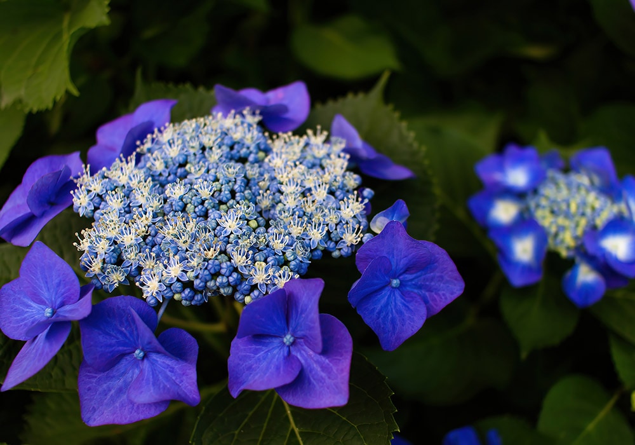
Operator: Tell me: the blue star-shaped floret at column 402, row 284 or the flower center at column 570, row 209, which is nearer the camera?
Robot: the blue star-shaped floret
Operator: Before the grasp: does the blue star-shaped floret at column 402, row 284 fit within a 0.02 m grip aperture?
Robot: no
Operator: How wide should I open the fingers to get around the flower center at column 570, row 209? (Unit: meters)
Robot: 0.05 m
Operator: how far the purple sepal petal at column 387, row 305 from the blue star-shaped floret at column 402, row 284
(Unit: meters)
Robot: 0.01 m
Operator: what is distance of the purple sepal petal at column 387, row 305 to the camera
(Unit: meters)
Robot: 0.26 m
